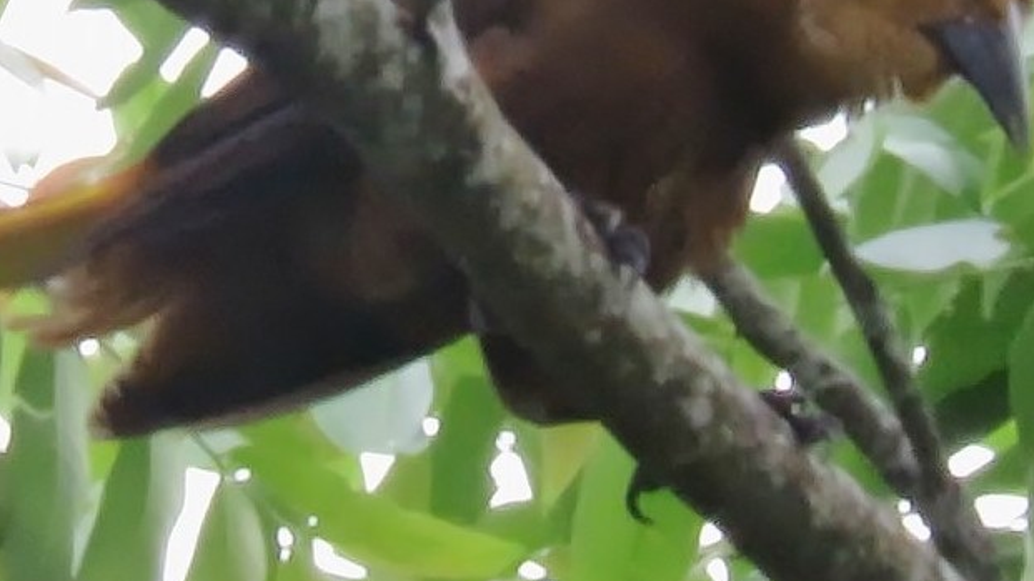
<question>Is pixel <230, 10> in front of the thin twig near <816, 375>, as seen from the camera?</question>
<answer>yes</answer>
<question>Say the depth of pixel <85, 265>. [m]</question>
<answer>0.949</answer>
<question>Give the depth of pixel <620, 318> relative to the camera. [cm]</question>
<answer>84.8</answer>
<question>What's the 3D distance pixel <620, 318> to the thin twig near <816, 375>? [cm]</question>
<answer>16.3</answer>
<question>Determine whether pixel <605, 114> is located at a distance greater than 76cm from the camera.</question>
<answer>yes</answer>
